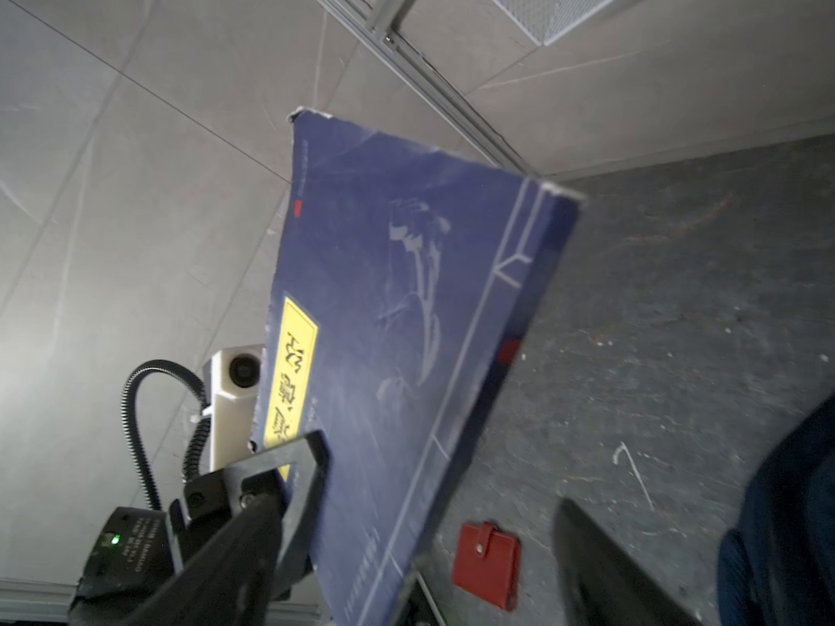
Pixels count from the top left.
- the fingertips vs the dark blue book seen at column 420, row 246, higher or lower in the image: lower
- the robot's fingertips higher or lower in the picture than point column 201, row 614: higher
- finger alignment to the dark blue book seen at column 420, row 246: right: 0.3cm and up: 5.8cm
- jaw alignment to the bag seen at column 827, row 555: right: 27.8cm and down: 15.4cm
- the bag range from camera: 23.5cm
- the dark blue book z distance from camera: 10.1cm
